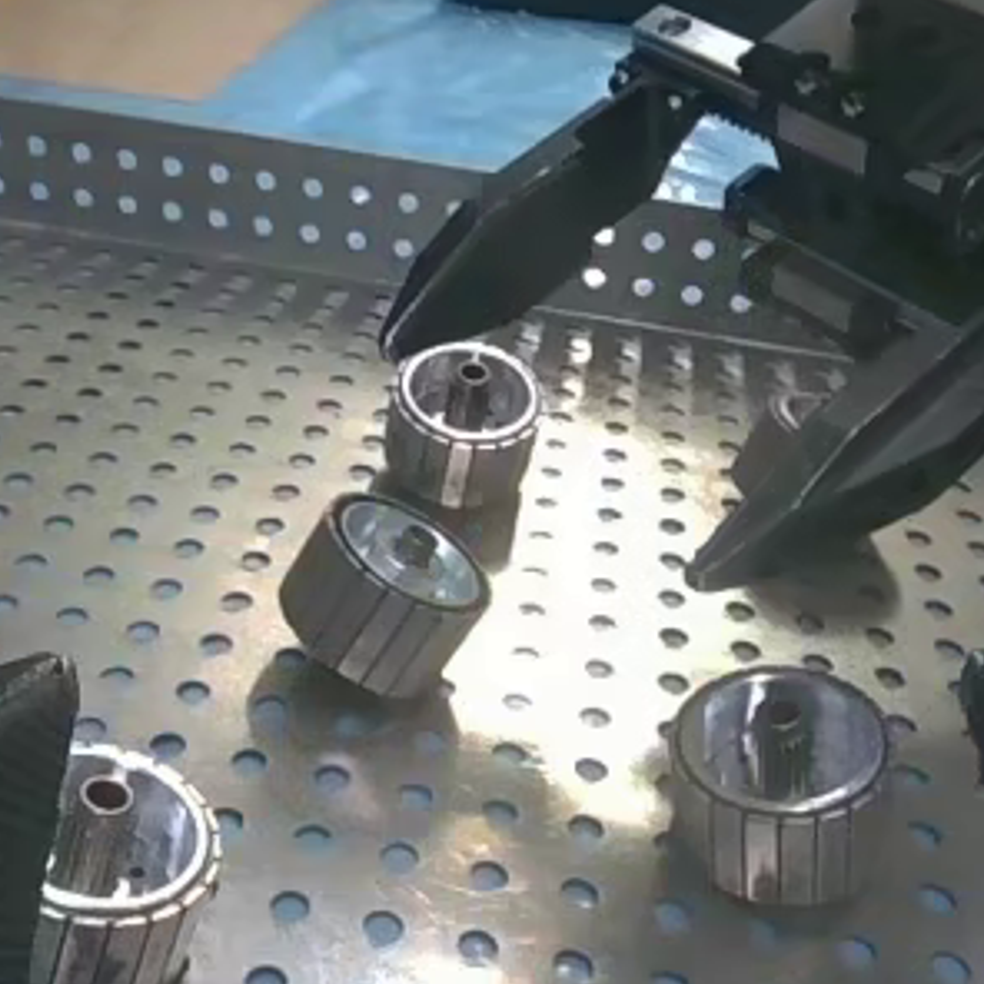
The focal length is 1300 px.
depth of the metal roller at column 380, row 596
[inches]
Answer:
9.1 in
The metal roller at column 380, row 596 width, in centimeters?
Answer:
3.3 cm
